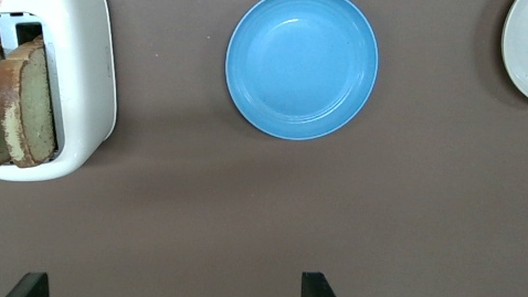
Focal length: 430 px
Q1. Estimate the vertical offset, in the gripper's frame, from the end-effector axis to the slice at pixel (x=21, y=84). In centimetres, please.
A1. Go 7 centimetres up.

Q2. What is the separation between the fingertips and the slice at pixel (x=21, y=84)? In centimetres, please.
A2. My estimate: 25 centimetres.

